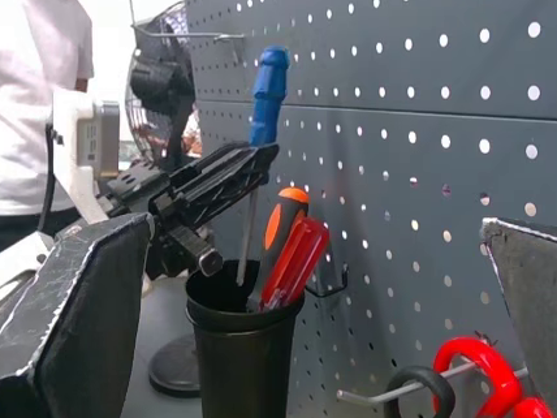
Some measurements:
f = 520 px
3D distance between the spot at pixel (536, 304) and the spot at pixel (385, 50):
220 mm
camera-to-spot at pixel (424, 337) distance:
313 mm
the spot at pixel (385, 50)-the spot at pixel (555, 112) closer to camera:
The spot at pixel (555, 112)
